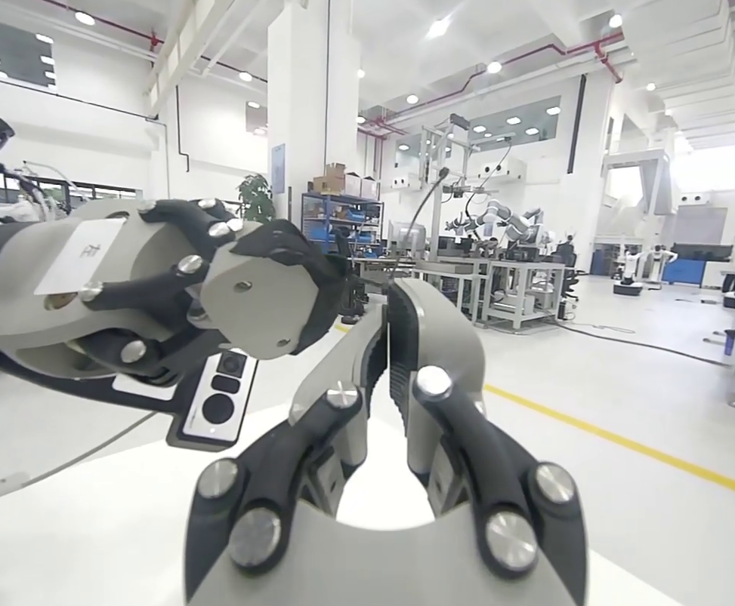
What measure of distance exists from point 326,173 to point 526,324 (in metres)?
3.435

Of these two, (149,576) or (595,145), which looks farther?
(595,145)

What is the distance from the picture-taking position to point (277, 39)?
4.533 metres

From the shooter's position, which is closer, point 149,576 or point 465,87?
point 149,576

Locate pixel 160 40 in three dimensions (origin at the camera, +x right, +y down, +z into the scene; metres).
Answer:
(-3.587, -4.593, 6.079)

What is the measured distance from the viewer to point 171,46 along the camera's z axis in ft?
18.940

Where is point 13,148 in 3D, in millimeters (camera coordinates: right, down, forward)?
(-5005, -2206, 5087)

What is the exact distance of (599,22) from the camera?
428.3 cm

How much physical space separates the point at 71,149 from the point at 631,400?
7.882 metres

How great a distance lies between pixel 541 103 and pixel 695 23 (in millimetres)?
2394

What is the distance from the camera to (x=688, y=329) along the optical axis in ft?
13.052

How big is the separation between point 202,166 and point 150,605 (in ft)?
24.284

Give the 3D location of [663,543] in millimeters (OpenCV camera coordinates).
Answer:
(1062, 862, 1148)

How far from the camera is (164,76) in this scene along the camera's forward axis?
601.5 cm

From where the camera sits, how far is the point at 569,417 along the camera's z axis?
1942 mm

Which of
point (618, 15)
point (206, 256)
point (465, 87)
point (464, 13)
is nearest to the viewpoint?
point (206, 256)

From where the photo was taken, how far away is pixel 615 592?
0.303m

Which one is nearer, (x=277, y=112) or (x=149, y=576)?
(x=149, y=576)

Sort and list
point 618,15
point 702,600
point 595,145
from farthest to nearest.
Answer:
1. point 595,145
2. point 618,15
3. point 702,600

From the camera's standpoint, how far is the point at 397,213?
579.4 centimetres

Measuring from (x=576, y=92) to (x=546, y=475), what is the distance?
730.0cm

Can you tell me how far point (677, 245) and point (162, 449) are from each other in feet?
25.501

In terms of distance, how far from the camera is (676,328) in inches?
158.58
